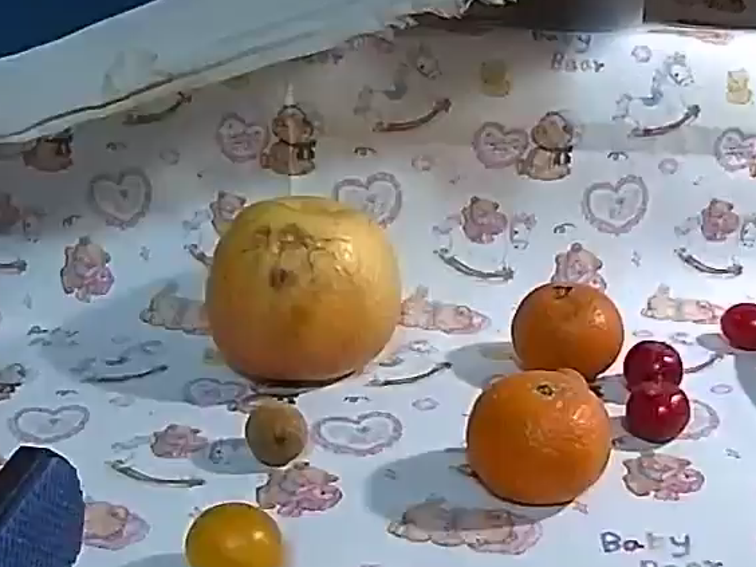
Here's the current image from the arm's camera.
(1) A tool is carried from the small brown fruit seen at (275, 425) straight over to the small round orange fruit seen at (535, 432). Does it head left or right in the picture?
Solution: right
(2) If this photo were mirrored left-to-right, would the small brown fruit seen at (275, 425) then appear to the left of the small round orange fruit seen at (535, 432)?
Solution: no
